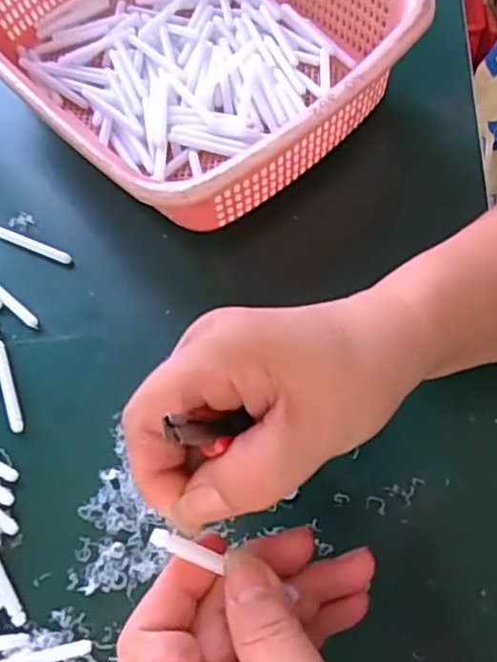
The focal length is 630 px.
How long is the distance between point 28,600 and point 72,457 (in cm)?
7.3

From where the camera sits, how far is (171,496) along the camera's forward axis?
219mm

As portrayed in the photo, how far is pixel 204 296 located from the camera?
392 mm

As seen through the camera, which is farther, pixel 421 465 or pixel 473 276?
pixel 421 465

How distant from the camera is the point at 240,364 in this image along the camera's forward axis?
0.703 feet

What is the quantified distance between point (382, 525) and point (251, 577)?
0.363 ft

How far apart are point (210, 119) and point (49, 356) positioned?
0.183m

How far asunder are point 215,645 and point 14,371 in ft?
0.716

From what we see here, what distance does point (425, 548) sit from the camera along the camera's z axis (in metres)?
0.302

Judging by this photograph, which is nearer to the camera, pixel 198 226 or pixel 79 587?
pixel 79 587

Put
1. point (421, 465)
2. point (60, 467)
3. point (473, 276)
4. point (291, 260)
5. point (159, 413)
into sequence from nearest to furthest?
point (159, 413), point (473, 276), point (421, 465), point (60, 467), point (291, 260)

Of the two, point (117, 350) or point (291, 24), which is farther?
point (291, 24)

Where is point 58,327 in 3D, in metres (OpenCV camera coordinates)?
(-0.113, -0.002, 0.386)

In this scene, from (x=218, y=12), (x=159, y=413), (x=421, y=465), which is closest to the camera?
(x=159, y=413)

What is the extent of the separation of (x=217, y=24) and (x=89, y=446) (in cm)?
30.4

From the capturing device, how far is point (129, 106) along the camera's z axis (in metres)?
0.427

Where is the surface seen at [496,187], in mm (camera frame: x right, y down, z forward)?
(474, -273, 1170)

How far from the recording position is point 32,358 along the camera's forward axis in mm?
381

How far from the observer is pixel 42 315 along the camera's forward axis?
1.279 ft

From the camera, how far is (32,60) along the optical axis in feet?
1.499

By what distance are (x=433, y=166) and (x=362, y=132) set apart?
55mm

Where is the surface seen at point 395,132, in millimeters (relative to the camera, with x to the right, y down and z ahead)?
(98, -131, 410)

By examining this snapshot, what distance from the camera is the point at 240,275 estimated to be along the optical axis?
402 millimetres
